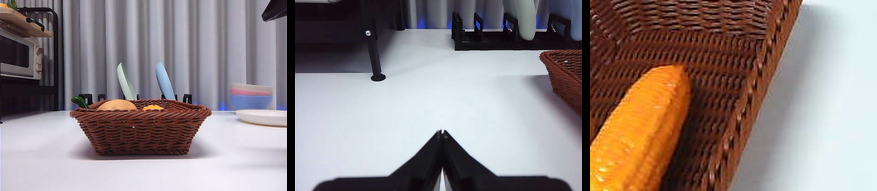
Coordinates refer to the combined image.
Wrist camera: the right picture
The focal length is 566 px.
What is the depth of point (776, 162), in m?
0.378
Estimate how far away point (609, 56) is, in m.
0.459
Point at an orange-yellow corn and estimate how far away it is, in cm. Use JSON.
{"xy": [629, 148], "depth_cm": 32.4}
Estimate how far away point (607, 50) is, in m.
0.460
